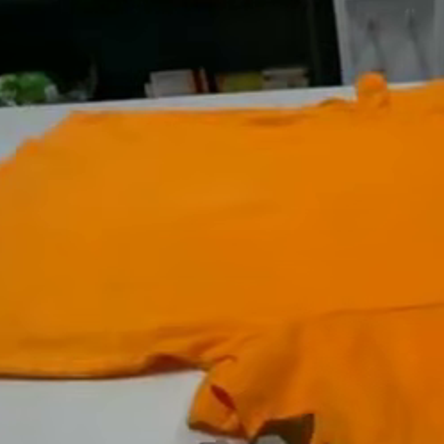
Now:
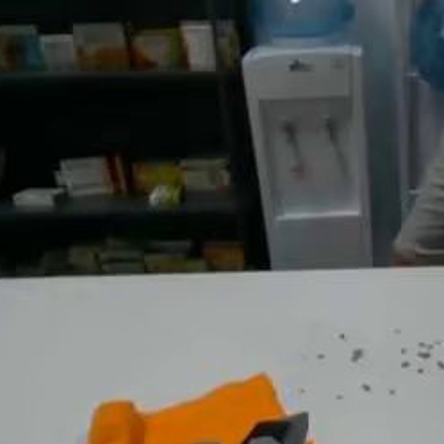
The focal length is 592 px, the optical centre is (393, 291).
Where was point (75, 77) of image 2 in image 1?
out of view
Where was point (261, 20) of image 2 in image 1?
out of view
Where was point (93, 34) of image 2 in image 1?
out of view
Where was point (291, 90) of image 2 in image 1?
out of view
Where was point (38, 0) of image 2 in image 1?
out of view
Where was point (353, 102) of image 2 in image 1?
out of view
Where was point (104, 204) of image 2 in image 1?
hidden
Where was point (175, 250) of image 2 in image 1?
hidden
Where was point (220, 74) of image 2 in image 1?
out of view
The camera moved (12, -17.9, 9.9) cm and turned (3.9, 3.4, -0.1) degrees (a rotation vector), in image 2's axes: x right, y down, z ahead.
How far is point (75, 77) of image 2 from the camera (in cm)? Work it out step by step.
Match in image 1: out of view, so can't triangulate
Estimated depth ≈ 154.3 cm
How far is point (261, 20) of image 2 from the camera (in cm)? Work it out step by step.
Match in image 1: out of view, so can't triangulate
Estimated depth ≈ 147.8 cm
